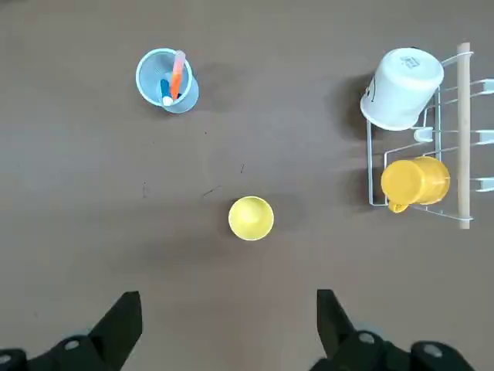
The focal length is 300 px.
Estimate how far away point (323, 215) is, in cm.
58.4
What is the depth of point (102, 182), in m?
0.588
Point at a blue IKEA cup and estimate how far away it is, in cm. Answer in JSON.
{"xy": [155, 67], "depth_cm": 50.1}
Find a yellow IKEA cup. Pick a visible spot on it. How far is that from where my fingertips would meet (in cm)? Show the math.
Where the fingertips would meet: at (231, 291), depth ≈ 15.6 cm
Yellow IKEA cup: at (417, 181), depth ≈ 41.7 cm
Ahead = object depth - fingertip depth = 41.7 - 15.6 = 26.1 cm
Right of the fingertips ≈ 24.7 cm
Down from the fingertips ≈ -6.3 cm
Total distance = √(ahead² + right² + down²) = √(26.1² + 24.7² + (-6.3)²) = 36.5 cm
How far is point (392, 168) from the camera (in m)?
0.442
